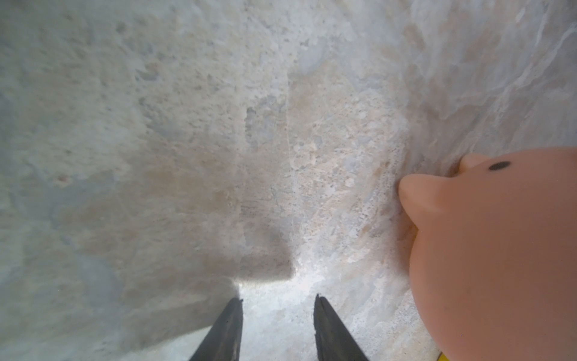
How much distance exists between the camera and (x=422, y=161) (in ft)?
0.400

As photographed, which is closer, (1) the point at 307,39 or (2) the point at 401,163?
(1) the point at 307,39

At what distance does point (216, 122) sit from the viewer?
7.3cm

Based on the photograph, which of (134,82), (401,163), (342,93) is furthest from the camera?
(401,163)

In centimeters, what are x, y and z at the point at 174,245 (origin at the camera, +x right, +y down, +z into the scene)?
(-4.0, 2.0, 7.7)

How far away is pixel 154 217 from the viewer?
7.2 cm

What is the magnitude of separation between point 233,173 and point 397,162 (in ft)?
0.303

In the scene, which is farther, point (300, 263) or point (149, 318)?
point (300, 263)

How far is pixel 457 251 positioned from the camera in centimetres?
8.8

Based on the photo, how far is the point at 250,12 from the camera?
6.9cm

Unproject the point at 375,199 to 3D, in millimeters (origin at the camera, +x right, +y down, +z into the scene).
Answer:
(54, 5, 113)

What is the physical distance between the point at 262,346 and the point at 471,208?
0.380ft

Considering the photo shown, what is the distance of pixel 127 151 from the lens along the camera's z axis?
6.4cm

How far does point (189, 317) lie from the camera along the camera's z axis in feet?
0.281

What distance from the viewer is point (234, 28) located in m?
0.068

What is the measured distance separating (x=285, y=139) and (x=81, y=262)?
0.082 meters

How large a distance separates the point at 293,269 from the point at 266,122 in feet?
0.221

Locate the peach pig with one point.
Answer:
(499, 250)
